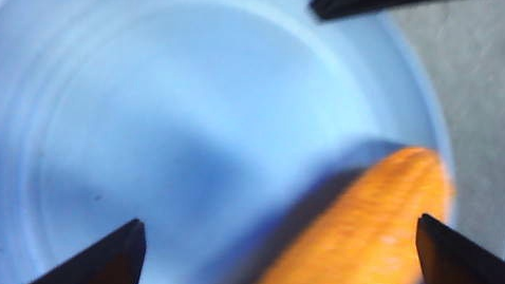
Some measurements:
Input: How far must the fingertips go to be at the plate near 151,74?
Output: Around 123 mm to the plate near 151,74.
